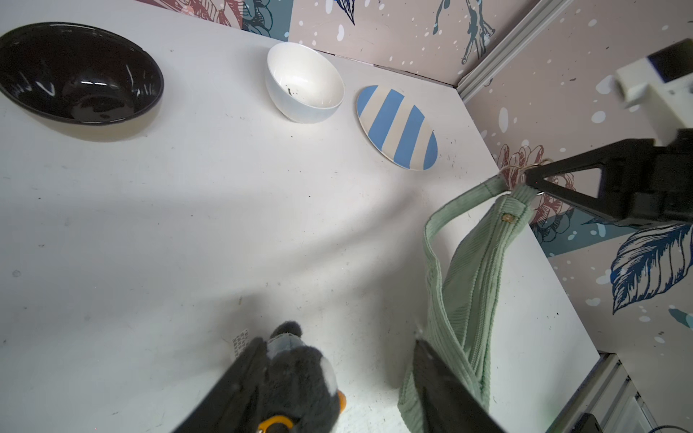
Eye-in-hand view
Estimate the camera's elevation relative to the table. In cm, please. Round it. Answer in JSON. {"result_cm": 28}
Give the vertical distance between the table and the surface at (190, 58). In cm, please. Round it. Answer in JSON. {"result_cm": 0}
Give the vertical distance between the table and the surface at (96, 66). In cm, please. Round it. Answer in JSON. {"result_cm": 4}
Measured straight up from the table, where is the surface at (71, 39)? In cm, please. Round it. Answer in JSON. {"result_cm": 5}
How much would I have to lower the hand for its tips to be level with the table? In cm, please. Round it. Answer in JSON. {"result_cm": 19}
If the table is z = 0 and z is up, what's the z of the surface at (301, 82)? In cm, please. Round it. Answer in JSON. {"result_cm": 2}
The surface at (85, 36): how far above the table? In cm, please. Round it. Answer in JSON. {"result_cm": 5}
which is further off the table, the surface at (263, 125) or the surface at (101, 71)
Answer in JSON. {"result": "surface at (101, 71)"}
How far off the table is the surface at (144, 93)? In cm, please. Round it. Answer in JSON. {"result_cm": 4}
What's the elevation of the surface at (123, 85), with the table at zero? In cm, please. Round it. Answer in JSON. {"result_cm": 3}
